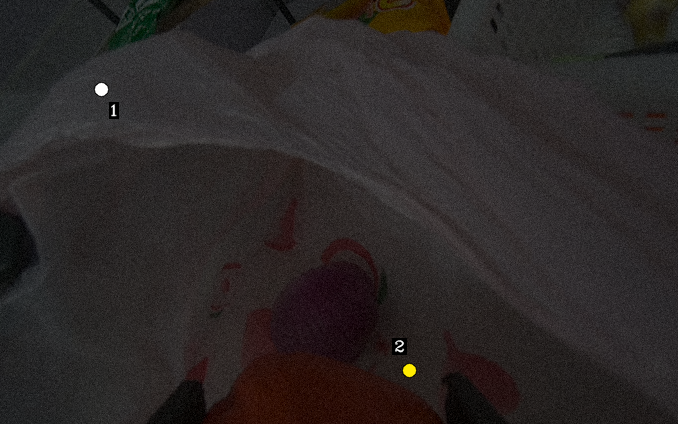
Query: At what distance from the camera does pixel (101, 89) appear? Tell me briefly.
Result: Roughly 0.093 metres.
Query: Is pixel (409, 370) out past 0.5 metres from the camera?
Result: Nope.
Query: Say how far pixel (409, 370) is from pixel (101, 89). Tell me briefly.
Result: Around 0.210 metres, point to point.
